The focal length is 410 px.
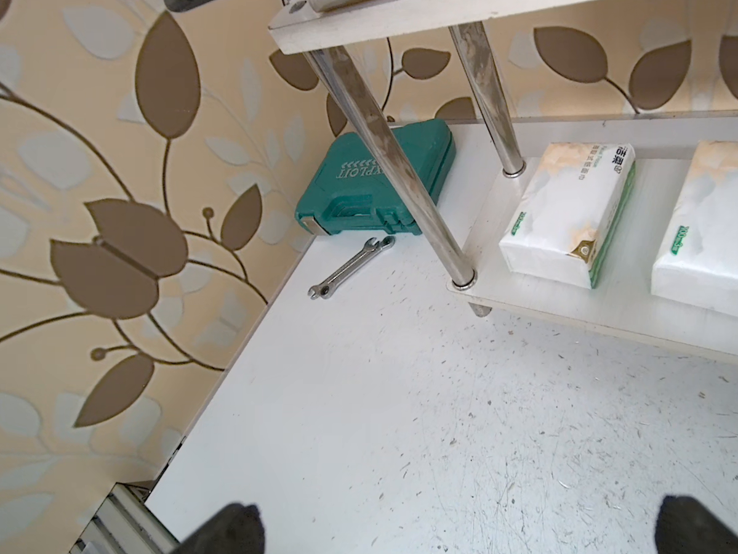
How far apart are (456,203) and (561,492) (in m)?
0.400

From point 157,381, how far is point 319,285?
0.931 ft

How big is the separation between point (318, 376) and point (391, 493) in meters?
0.193

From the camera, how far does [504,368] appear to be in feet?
1.436

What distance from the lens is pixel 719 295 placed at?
0.883ft

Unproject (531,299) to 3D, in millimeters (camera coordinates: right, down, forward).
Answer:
(164, 20, 389)

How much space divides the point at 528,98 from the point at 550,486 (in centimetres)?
51.3

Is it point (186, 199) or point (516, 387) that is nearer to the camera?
point (516, 387)

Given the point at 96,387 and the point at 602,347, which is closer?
the point at 602,347

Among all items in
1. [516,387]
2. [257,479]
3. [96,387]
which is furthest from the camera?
[96,387]

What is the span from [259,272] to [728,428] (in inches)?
28.18

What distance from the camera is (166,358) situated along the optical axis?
2.330 feet

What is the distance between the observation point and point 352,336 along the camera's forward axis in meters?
0.588

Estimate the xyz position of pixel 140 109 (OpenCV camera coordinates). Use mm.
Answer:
(-299, -211, 641)

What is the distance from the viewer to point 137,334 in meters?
0.680

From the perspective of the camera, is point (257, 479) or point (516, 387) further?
point (257, 479)

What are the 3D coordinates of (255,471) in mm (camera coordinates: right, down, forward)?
(-138, 232, 556)

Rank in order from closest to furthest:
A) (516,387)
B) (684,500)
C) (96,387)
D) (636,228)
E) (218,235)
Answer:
(684,500) → (636,228) → (516,387) → (96,387) → (218,235)

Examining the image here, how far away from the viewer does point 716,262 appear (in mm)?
261

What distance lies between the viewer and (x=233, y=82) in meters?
0.721

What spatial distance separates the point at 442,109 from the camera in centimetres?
71.8

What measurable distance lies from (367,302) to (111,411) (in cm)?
39.6

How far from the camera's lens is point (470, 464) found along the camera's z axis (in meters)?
0.406
